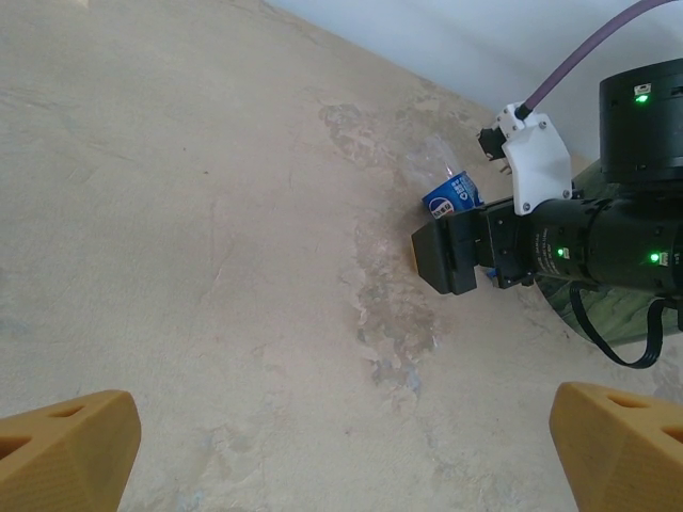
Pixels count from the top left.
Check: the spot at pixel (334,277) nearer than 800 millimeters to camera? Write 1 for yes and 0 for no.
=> 1
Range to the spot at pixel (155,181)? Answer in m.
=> Roughly 0.299 meters.
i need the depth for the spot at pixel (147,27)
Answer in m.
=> Roughly 0.364 meters.
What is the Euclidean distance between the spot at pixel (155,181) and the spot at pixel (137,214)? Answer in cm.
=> Roughly 3.1 centimeters.
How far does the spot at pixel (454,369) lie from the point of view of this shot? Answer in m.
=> Roughly 0.345 meters.
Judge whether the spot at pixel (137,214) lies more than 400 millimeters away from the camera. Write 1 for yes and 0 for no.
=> 0
